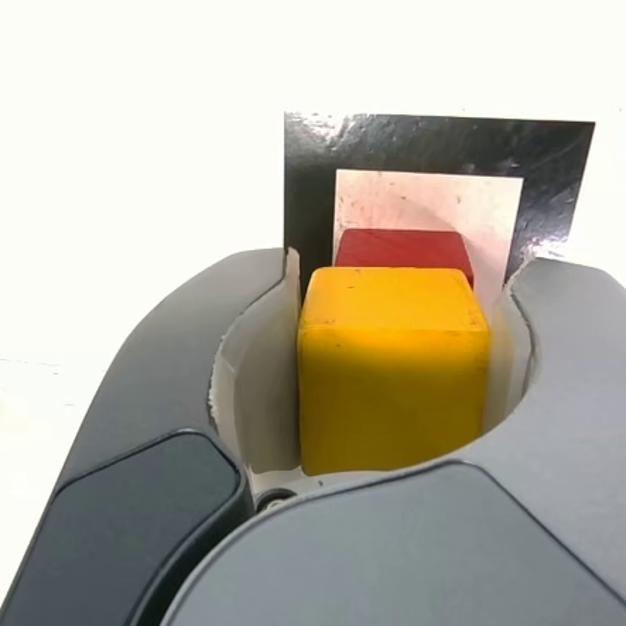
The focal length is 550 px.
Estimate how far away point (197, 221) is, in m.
0.20
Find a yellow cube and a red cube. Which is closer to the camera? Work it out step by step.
Yellow cube: at (393, 341), depth ≈ 10.8 cm
Red cube: at (362, 246), depth ≈ 18.0 cm
Comparison: 10.8 < 18.0
Closer: yellow cube
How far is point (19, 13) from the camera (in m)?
0.18
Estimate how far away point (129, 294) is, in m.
0.22
